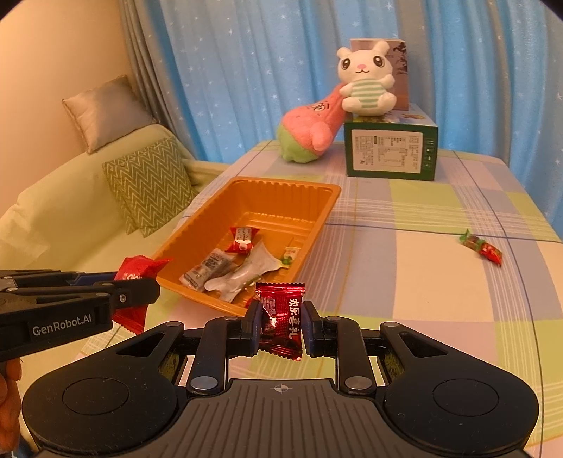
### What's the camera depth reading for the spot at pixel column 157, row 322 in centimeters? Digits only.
34.6

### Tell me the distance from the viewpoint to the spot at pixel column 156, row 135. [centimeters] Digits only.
123.9

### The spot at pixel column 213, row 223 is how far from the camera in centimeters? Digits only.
45.3

